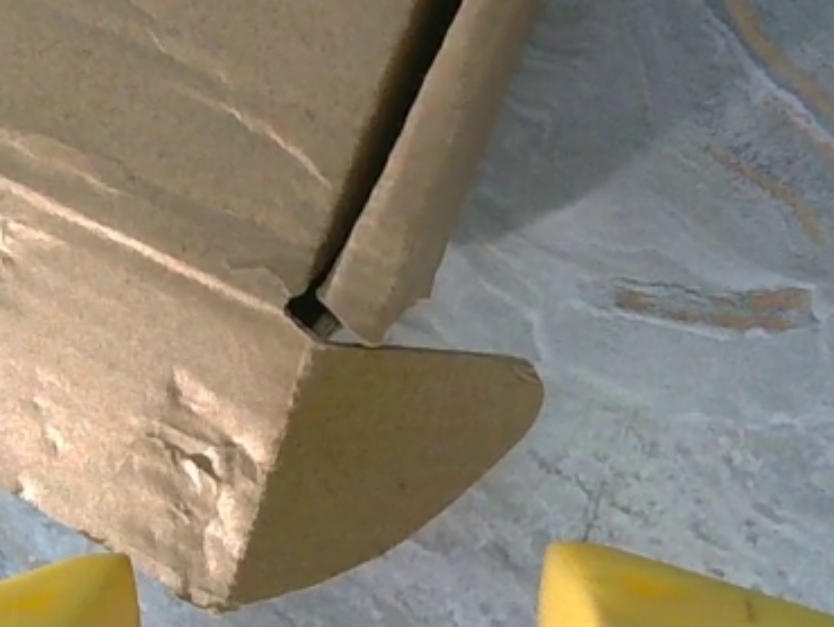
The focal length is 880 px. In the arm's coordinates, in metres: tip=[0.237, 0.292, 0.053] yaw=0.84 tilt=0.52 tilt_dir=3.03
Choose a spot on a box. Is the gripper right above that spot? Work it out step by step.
Box: at (59, 59)
Spot straight below the gripper: (407, 507)
Offset right in the image ≈ -0.027 m
Offset up in the image ≈ 0.057 m
Image right, in the arm's axes = (cos(yaw), sin(yaw)) = (cos(0.84), sin(0.84)) = (0.667, 0.745)
Image up, in the arm's axes = (-sin(yaw), cos(yaw)) = (-0.745, 0.667)
Move = offset right × image right + offset up × image up = -0.027 × (0.667, 0.745) + 0.057 × (-0.745, 0.667) = (-0.060, 0.018) m
New position = tip + move = (0.237, 0.292) + (-0.060, 0.018) = (0.177, 0.310) m
Distance to move = √((-0.060)² + 0.018²) = 0.063 m
Lined up (within 0.02 m)? 0.063 ≥ 0.02, so no
